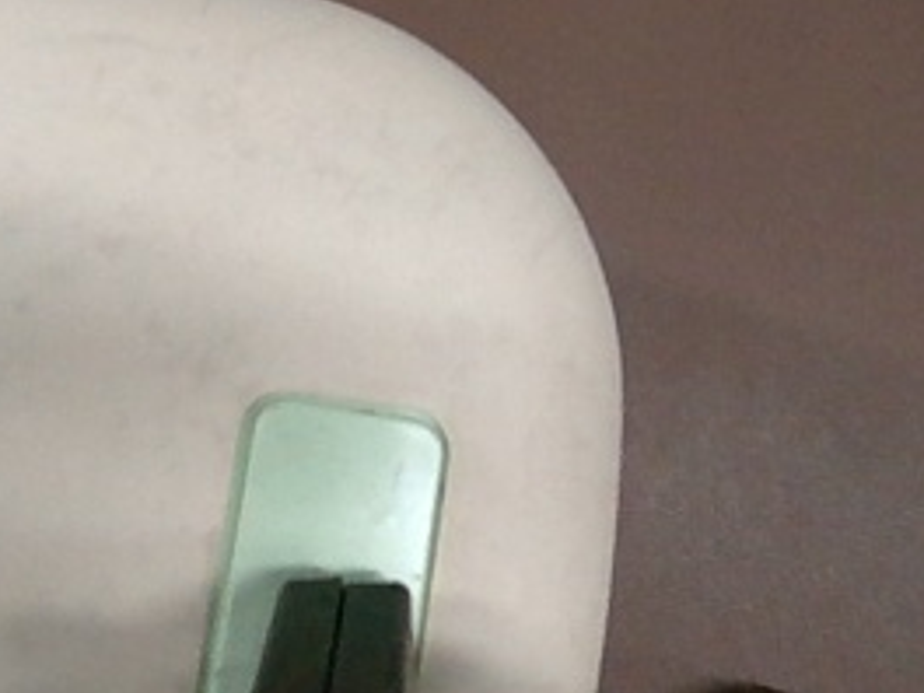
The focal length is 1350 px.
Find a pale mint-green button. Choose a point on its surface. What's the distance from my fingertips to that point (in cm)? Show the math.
Where the fingertips would meet: at (361, 658), depth ≈ 15.5 cm
Pale mint-green button: at (344, 502), depth ≈ 17.1 cm
Ahead = object depth − fingertip depth = 17.1 − 15.5 = 1.6 cm
Right of the fingertips ≈ -0.3 cm
Down from the fingertips ≈ -1.4 cm
Total distance = √(ahead² + right² + down²) = √(1.6² + (-0.3)² + (-1.4)²) = 2.1 cm
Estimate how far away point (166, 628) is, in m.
0.169
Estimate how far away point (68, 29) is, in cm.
18.4
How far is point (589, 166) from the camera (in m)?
0.352
